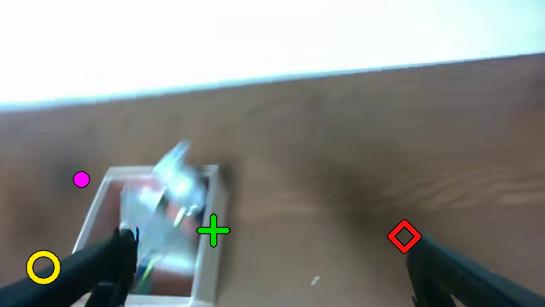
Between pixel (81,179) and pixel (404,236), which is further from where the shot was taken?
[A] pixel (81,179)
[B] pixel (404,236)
A

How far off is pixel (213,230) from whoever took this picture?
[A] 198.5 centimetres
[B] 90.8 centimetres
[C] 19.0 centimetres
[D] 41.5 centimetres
D

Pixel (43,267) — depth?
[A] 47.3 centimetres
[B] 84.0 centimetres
A

